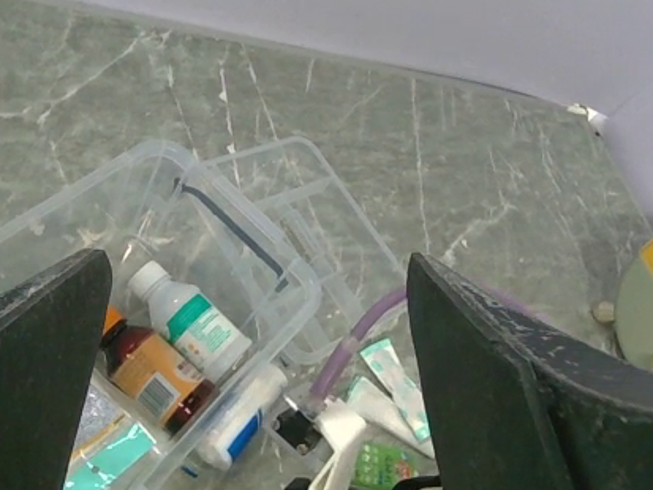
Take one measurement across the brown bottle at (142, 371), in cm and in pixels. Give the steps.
Actual span ≈ 4.2 cm
Endpoints: (125, 391), (168, 343)
Span in pixels = √((168 - 125)² + (391 - 343)²) = 64 px
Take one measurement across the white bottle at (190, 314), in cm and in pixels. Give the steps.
Actual span ≈ 4.0 cm
Endpoints: (167, 338), (206, 299)
Span in pixels = √((206 - 167)² + (338 - 299)²) = 55 px
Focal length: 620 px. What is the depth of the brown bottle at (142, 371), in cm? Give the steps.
Distance from the camera = focal length × actual span / span in pixels = 620 × 4.2 / 64 = 40.7 cm
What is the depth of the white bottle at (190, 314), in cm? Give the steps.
Distance from the camera = focal length × actual span / span in pixels = 620 × 4.0 / 55 = 45.1 cm
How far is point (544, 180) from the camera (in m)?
0.809
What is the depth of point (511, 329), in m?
0.103
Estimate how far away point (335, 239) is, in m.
0.609
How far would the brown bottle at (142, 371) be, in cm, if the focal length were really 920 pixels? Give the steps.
Distance from the camera = focal length × actual span / span in pixels = 920 × 4.2 / 64 = 60.4 cm
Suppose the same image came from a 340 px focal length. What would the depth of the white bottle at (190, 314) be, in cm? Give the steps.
Distance from the camera = focal length × actual span / span in pixels = 340 × 4.0 / 55 = 24.7 cm
